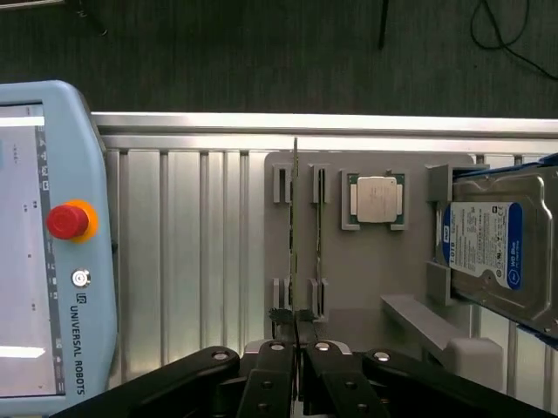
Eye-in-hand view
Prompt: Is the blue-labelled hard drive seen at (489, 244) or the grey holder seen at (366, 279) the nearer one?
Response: The blue-labelled hard drive.

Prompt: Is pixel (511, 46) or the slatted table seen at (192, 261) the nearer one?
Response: The slatted table seen at (192, 261).

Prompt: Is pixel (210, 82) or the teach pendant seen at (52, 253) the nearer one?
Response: The teach pendant seen at (52, 253).

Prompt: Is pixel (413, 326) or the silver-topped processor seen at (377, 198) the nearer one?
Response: Pixel (413, 326).

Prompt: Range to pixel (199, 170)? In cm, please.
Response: 34 cm.

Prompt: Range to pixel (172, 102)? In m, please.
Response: 1.15 m.

